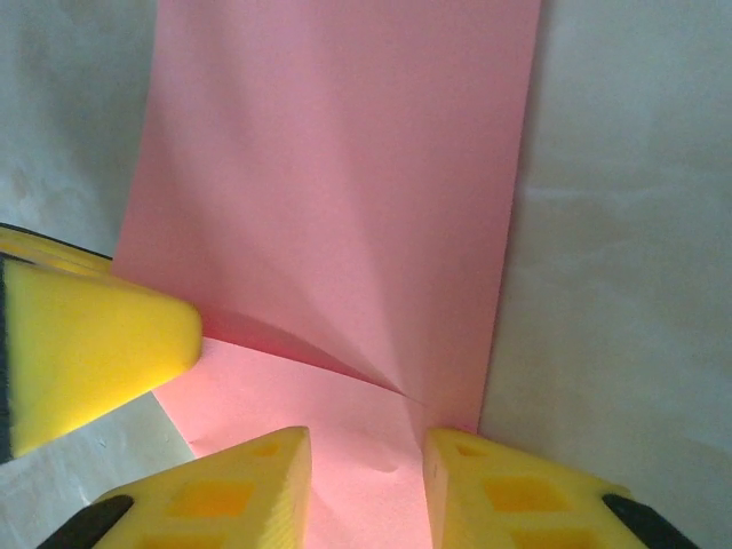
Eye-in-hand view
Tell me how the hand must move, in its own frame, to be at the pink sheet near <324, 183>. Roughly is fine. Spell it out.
left by one centimetre, up by five centimetres, forward by three centimetres

